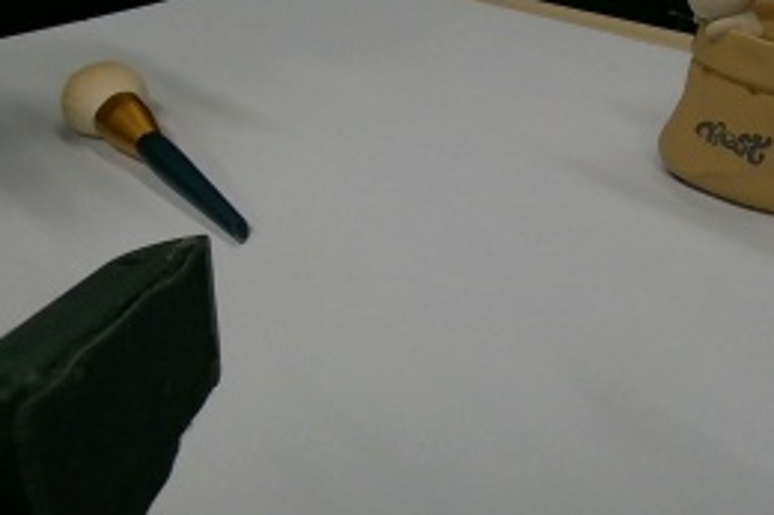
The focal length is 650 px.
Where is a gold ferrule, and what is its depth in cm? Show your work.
Position in the image: (123, 117)
Endpoints: (111, 144), (141, 99)
Apparent span = sqrt((141 - 111)**2 + (144 - 99)**2) = 54 px
Real span ~ 2.9 cm
Depth = focal length * real span / apparent span = 650 * 2.9 / 54 = 34.9 cm
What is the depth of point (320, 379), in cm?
21.7
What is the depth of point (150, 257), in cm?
7.9
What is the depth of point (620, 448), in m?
0.191
